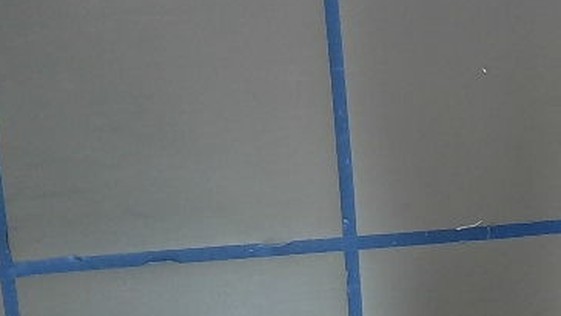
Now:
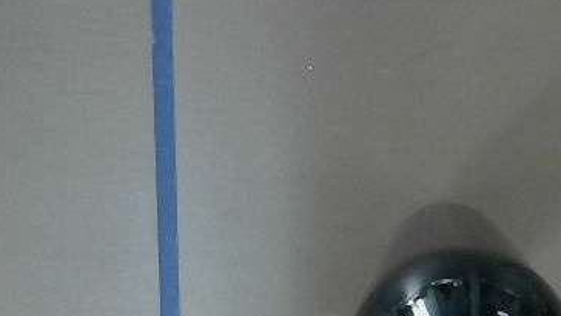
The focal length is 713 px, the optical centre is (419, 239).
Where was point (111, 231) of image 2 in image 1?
out of view
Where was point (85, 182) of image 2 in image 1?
out of view
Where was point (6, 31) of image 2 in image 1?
out of view
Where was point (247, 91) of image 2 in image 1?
out of view
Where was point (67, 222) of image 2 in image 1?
out of view
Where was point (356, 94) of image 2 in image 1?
out of view
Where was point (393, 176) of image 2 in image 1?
out of view
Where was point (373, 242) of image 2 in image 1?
out of view
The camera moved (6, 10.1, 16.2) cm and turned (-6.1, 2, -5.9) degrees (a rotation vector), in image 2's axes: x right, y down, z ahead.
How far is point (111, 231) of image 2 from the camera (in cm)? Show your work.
Match in image 1: out of view, so can't triangulate
Depth by eye ≈ 36.6 cm
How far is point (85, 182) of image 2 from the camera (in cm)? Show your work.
Match in image 1: out of view, so can't triangulate
Depth by eye ≈ 36.1 cm
